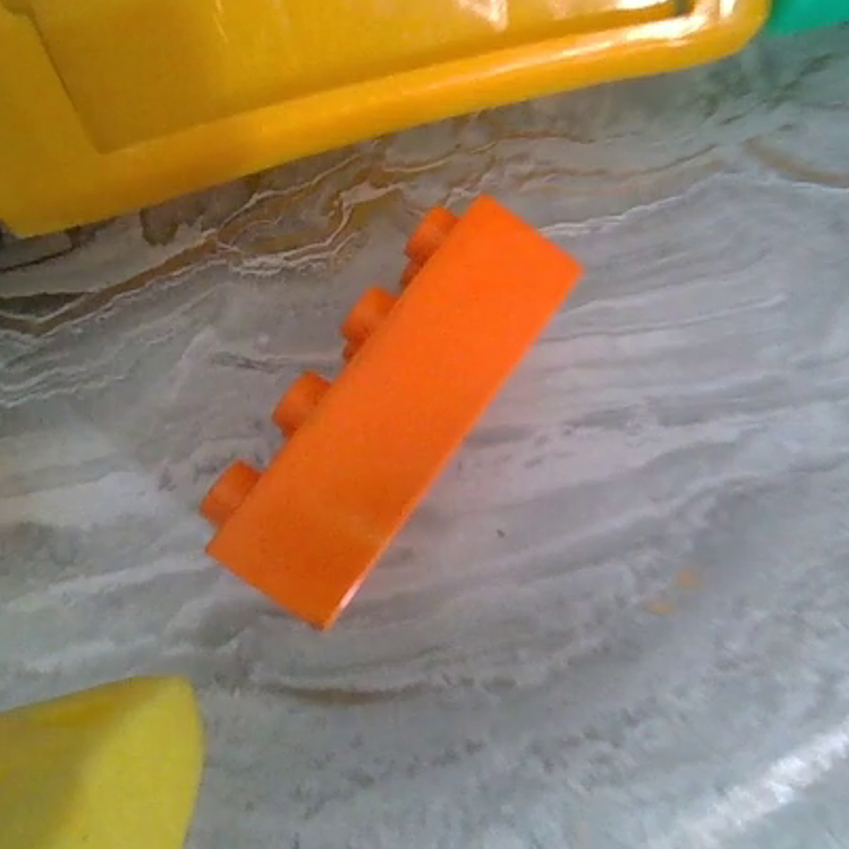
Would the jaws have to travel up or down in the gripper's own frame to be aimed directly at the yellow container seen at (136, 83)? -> In gripper coordinates, pointing straight at the yellow container seen at (136, 83) requires the gripper to move up.
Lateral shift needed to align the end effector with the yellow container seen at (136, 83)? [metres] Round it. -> For the yellow container seen at (136, 83): 0.05 metres left.
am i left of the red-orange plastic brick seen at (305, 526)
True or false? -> False.
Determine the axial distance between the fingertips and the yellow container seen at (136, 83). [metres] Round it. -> Approx. 0.04 metres.
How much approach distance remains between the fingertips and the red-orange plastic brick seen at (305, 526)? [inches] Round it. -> About 1 inch.
